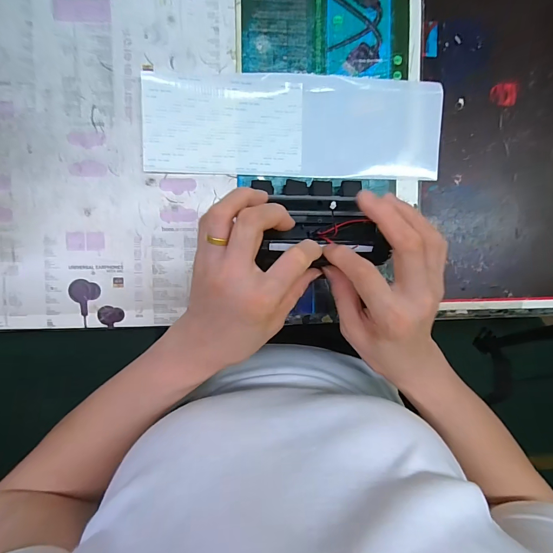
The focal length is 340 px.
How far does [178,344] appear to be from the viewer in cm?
29.1

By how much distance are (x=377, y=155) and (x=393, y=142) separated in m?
0.021

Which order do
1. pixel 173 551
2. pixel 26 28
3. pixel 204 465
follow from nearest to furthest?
pixel 173 551 → pixel 204 465 → pixel 26 28

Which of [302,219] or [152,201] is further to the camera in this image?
[152,201]

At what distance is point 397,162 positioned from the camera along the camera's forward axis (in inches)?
14.11

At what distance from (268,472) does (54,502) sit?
19.3 cm

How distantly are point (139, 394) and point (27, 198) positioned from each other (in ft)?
0.735

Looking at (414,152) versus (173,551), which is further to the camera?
(414,152)

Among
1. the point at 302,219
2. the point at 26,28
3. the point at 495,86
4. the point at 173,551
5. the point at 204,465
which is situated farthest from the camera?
the point at 495,86

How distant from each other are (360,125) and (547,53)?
22.3 cm

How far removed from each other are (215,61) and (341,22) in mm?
136

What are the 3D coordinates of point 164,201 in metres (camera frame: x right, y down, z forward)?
(-0.113, -0.076, 0.348)

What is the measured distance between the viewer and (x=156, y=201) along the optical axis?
348 millimetres

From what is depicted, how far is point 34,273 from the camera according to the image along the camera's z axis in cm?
34.0

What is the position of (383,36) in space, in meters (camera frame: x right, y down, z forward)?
(0.111, -0.249, 0.356)

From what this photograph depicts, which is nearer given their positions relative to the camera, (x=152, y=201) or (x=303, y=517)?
(x=303, y=517)

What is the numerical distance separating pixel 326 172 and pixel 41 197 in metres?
0.287

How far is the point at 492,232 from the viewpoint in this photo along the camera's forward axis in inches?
14.63

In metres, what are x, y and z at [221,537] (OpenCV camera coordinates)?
(-0.029, 0.135, 0.179)

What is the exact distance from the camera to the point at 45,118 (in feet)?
1.101

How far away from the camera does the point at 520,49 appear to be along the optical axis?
36.8cm

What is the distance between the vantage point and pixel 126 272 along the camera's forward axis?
0.349 metres

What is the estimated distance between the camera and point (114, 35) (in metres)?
0.339
